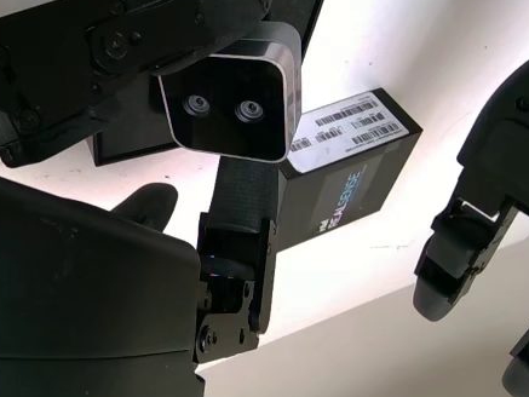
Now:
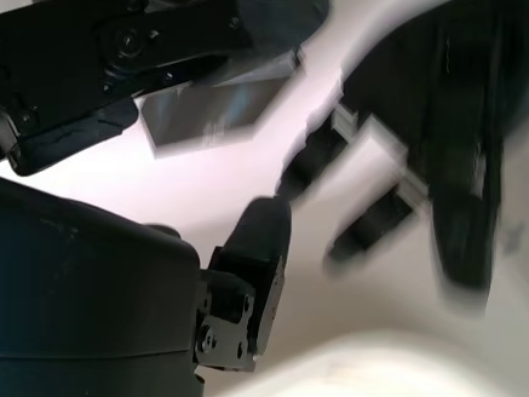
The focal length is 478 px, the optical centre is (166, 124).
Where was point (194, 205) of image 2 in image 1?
[338, 284]
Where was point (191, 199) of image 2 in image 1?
[333, 278]
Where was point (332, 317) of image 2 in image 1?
out of view
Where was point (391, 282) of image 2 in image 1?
out of view
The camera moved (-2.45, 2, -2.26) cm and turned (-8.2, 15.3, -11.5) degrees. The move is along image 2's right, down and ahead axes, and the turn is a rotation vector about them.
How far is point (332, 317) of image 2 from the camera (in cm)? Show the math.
Match in image 1: out of view, so can't triangulate
Estimated depth: about 102.7 cm
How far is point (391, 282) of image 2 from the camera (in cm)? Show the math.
Match in image 1: out of view, so can't triangulate
Estimated depth: about 106.3 cm
